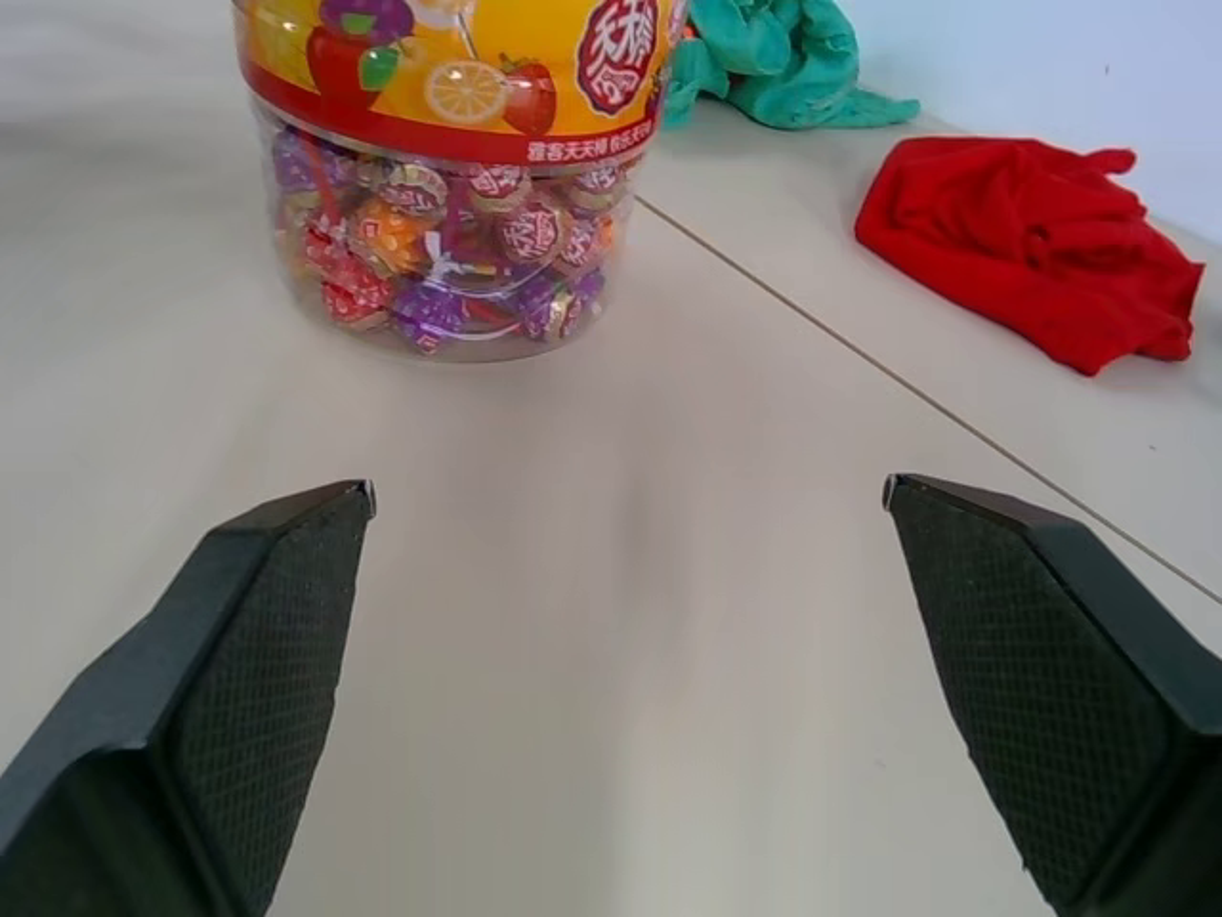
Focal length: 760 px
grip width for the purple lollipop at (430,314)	22 millimetres
